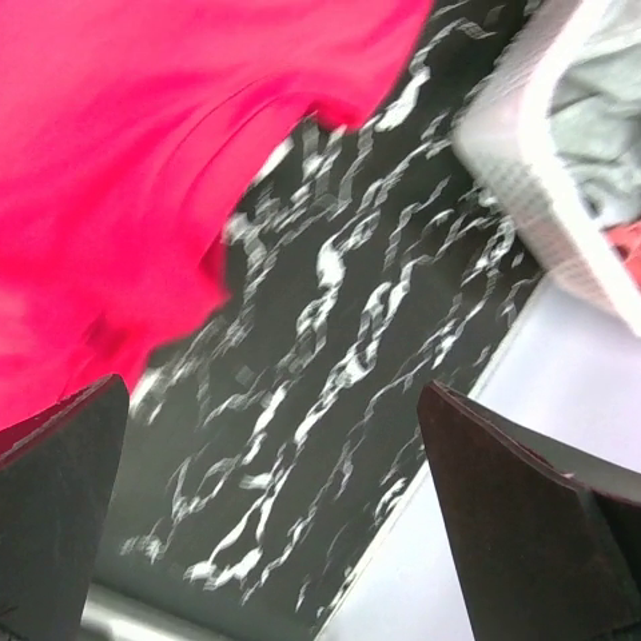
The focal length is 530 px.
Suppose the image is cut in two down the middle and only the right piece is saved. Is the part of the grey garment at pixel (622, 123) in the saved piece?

yes

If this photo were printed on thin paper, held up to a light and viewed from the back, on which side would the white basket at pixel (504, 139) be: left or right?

left

